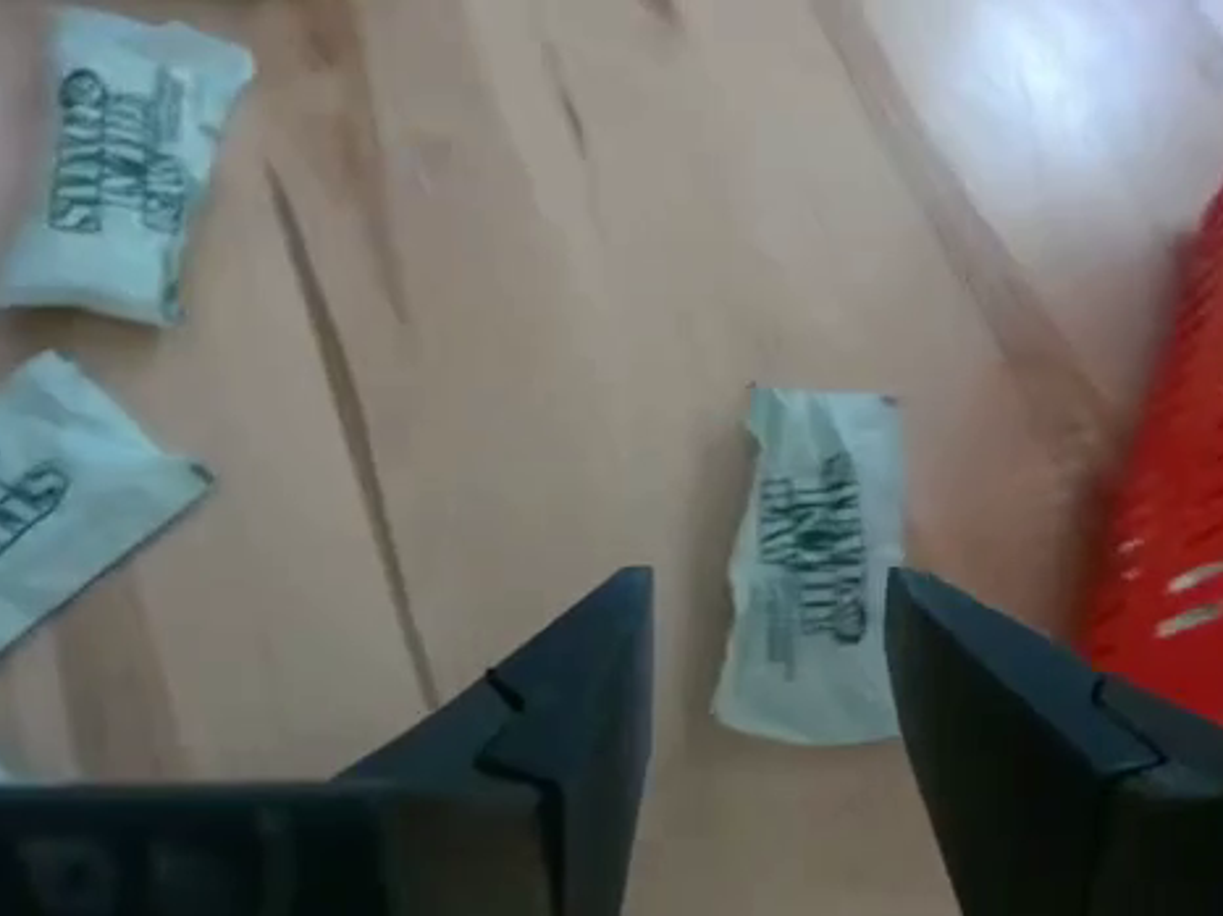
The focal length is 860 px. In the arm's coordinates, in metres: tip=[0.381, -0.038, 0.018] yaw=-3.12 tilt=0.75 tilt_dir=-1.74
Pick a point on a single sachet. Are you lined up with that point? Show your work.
Single sachet: at (812, 583)
Where the gripper would land if lowered vertically: (745, 650)
Offset right in the image ≈ 0.011 m
Offset up in the image ≈ 0.011 m
Image right, in the arm's axes = (cos(yaw), sin(yaw)) = (cos(-3.12), sin(-3.12)) = (-1.000, -0.022)
Image up, in the arm's axes = (-sin(yaw), cos(yaw)) = (0.022, -1.000)
Move = offset right × image right + offset up × image up = 0.011 × (-1.000, -0.022) + 0.011 × (0.022, -1.000) = (-0.011, -0.011) m
New position = tip + move = (0.381, -0.038) + (-0.011, -0.011) = (0.370, -0.049) m
Length of the move = √((-0.011)² + (-0.011)²) = 0.016 m
Lined up (within 0.02 m)? 0.016 < 0.02, so yes
